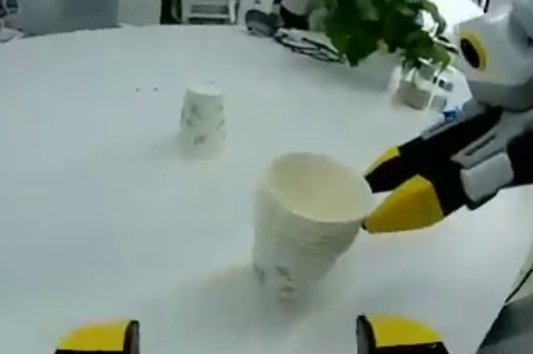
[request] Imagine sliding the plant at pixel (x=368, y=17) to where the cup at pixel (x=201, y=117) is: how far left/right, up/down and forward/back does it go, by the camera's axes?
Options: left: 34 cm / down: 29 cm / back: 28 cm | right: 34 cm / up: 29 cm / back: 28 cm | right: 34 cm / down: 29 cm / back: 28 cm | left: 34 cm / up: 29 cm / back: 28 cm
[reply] left: 34 cm / down: 29 cm / back: 28 cm
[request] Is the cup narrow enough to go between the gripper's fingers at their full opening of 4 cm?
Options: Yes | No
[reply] No
